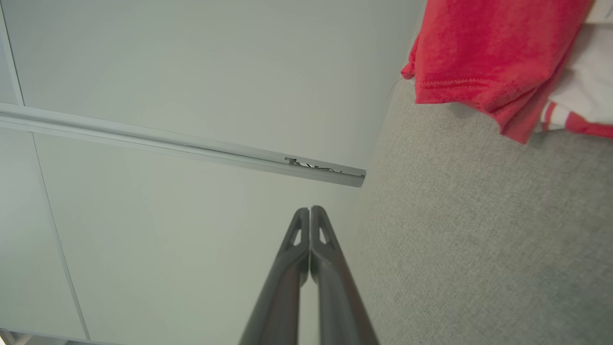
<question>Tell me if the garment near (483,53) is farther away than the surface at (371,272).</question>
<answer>No</answer>
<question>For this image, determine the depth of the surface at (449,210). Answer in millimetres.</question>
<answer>193 millimetres</answer>
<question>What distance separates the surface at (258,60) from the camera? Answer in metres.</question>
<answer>0.605 metres</answer>
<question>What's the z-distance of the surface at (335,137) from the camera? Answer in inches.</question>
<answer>27.4 inches</answer>
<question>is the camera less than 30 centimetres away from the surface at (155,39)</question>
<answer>No</answer>
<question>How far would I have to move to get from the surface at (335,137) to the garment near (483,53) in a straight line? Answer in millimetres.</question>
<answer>551 millimetres</answer>
